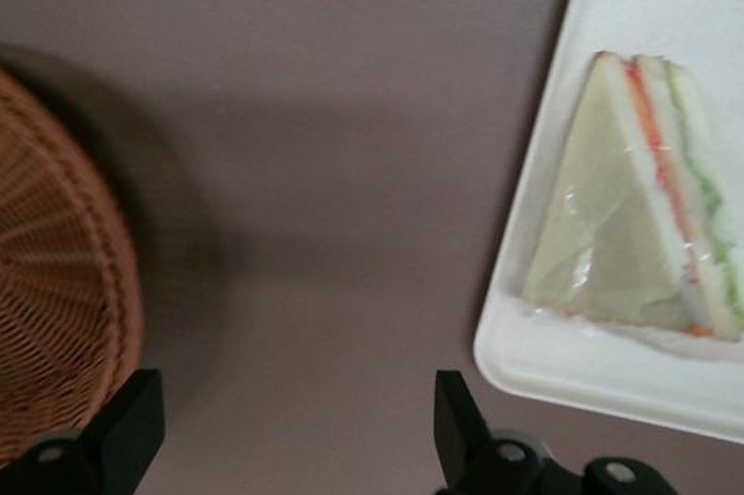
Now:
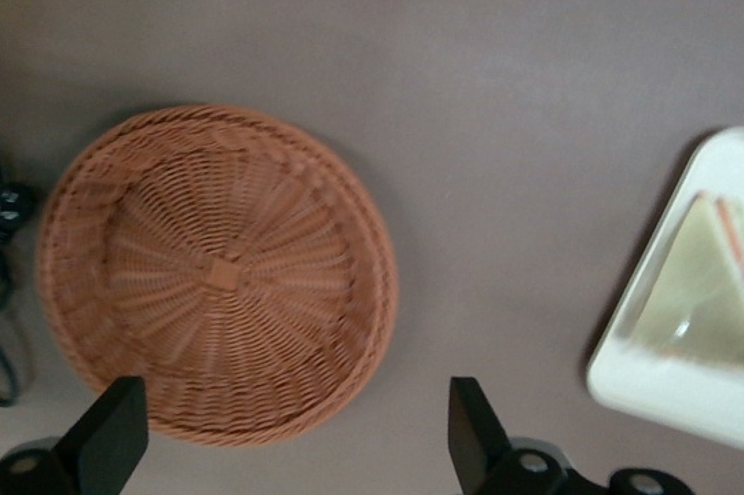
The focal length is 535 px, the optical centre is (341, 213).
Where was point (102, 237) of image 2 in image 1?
out of view
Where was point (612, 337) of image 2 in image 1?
[502, 291]
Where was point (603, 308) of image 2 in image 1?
[482, 250]
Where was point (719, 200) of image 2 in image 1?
[633, 56]
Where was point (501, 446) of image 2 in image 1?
on the gripper
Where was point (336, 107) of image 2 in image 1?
[35, 7]
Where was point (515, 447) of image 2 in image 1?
on the gripper
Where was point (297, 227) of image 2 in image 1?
[20, 183]
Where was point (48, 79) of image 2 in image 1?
out of view
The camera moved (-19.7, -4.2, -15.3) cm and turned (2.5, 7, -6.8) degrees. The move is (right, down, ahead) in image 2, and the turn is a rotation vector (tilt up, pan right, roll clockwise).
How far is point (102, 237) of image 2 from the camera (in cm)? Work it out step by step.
Match in image 1: out of view, so can't triangulate
Depth by eye ≈ 46.1 cm
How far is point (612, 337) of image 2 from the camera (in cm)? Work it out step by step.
Match in image 1: (502, 291)
Lens distortion: small
With the camera's turn undone = (502, 291) rotated by (-2.5, -7, 6.8) degrees = (423, 327)
Parallax in x = 423 - 612 = -189 px
Pixels from centre = 423 - 341 = 82 px
Depth = (focal length · move right - pixels from centre · move ahead) / parallax = (535 · (-19.7) - 82 · (-15.3)) / (-189) = (-10539.5 - (-1254.6)) / (-189) = -9284.9 / (-189) = 49.1 cm
